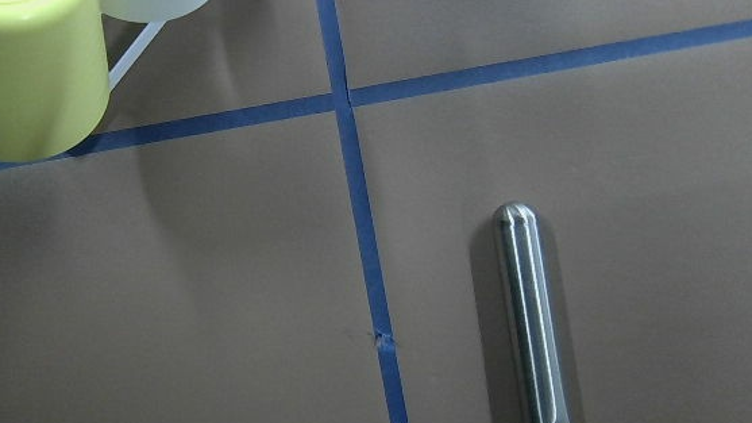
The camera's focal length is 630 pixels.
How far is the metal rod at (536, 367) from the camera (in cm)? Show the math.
Real span ≈ 2.0 cm
Edges: (520, 370), (559, 364)
Span in pixels = √((559 - 520)² + (370 - 364)²) = 39 px
Distance from the camera = focal length · real span / span in pixels = 630 · 2.0 / 39 = 32.3 cm
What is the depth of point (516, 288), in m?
0.330
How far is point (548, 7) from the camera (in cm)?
34.3
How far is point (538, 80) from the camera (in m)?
0.343
